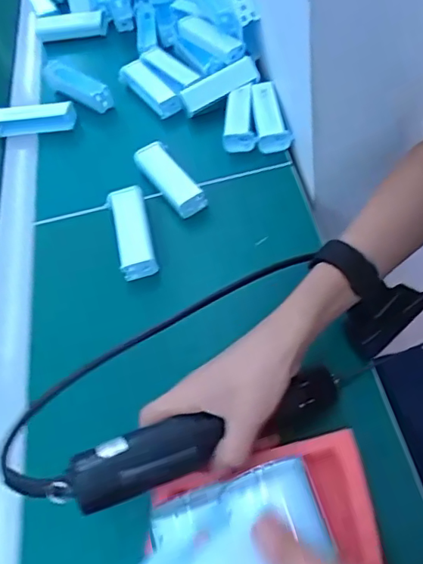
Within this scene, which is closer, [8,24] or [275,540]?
[275,540]

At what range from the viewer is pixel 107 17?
0.802m

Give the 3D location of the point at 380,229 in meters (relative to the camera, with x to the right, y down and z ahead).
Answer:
(0.139, -0.044, 0.395)

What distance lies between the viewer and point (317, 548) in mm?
271

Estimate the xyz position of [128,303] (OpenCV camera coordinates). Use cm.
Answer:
(-9.2, 2.2, 59.9)

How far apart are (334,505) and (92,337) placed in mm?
337

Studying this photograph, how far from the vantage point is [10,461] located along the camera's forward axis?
1.188 feet

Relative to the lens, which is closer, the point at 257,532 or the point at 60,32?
the point at 257,532

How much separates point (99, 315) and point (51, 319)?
0.162 ft

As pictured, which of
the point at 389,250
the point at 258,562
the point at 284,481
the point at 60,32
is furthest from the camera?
the point at 60,32

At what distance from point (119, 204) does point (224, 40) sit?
28.7 centimetres

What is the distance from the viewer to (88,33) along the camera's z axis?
0.788 meters

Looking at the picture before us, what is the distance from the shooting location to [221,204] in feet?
1.910

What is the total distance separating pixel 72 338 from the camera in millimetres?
592

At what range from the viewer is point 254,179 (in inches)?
22.68

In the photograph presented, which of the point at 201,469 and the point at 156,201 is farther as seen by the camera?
the point at 156,201

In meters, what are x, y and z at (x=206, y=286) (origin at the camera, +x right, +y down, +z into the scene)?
(-0.003, 0.003, 0.612)

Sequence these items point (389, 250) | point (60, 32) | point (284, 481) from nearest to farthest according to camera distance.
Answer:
1. point (284, 481)
2. point (389, 250)
3. point (60, 32)

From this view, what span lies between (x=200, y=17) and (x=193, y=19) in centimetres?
1.2

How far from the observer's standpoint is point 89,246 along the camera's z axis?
1.905 feet

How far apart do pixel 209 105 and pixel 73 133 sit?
0.192 metres

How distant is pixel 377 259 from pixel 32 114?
1.622ft

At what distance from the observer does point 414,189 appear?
0.391 meters
